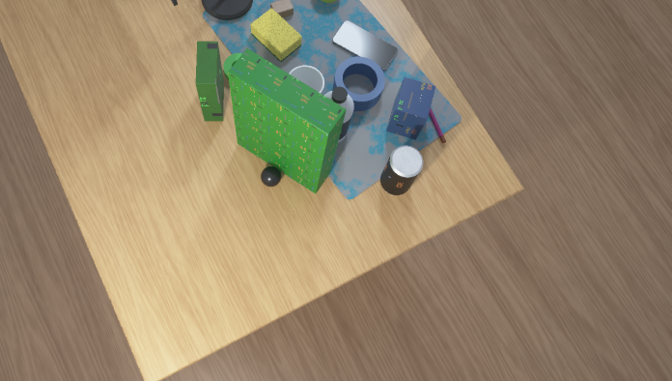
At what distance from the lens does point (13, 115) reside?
1985 mm

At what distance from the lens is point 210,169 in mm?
1298

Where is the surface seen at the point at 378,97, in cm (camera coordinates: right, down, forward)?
(9.0, -20.1, 134.4)

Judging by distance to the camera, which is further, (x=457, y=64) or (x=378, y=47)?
(x=457, y=64)

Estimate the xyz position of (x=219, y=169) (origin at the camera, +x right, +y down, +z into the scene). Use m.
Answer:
(-0.243, -0.044, 1.300)

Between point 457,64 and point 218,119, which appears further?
point 457,64

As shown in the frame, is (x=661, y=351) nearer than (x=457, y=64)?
Yes

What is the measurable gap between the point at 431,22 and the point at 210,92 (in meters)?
1.265

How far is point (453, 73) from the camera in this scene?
2.189 meters

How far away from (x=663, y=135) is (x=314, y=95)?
164.9 cm

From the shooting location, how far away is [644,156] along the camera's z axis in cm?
215.7

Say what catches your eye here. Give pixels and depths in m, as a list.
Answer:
- box (284,120): 1.062 m
- phone (364,44): 1.415 m
- ball (270,176): 1.262 m

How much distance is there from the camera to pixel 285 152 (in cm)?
119.2

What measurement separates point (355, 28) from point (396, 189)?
0.405 metres

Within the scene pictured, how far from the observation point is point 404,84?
1.277m

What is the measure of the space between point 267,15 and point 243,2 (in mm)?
77

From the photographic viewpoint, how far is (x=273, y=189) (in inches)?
51.12

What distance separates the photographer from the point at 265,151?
1.256 m
